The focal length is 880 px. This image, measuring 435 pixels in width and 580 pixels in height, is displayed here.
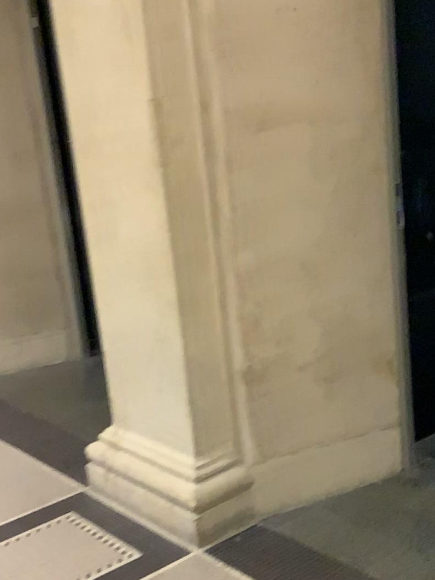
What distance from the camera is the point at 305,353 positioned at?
10.1 feet

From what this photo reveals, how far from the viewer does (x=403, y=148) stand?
3.07 metres

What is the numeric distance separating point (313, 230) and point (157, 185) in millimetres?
558

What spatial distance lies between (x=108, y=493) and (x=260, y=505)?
647 mm

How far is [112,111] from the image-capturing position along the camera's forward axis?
2991mm

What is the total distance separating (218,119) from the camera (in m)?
2.84

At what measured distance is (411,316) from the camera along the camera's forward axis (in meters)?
3.24

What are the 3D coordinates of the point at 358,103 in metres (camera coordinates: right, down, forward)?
(0.48, -0.64, 2.98)

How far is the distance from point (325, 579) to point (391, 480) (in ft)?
2.28

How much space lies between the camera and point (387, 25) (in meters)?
2.97

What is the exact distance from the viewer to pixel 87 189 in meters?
3.28

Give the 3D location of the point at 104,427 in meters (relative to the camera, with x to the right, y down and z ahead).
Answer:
(-0.51, 0.62, 4.00)

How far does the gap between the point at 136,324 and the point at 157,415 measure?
1.13ft

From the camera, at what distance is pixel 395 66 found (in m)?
3.01

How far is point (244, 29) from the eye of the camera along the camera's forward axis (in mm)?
2792

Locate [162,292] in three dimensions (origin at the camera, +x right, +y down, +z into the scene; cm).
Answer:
(-19, 1, 301)

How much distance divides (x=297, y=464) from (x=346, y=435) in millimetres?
217
